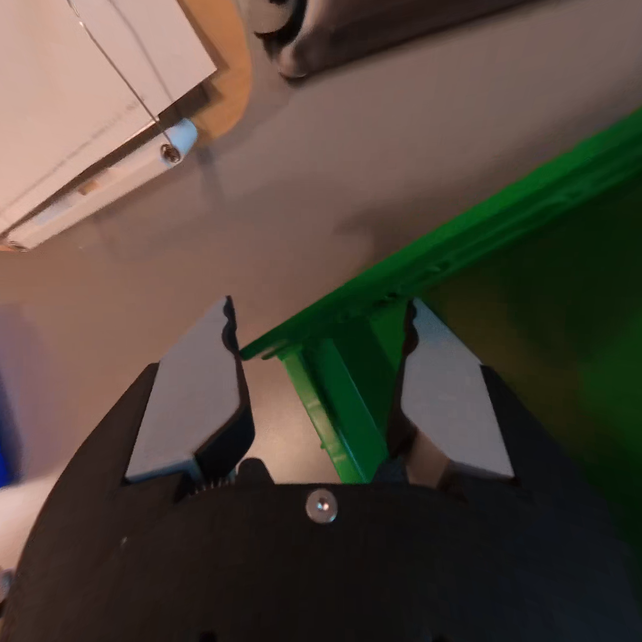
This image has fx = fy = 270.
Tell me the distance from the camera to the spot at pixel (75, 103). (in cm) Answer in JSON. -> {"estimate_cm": 16.4}
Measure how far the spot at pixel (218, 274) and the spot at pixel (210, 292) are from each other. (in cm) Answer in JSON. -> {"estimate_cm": 1.9}
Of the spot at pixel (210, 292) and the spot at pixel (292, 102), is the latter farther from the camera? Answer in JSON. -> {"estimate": false}
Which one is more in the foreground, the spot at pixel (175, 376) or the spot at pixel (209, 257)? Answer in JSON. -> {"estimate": "spot at pixel (175, 376)"}
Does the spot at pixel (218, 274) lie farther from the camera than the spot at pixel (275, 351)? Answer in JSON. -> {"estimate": true}
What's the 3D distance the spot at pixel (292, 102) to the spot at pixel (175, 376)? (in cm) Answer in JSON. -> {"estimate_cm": 21.9}
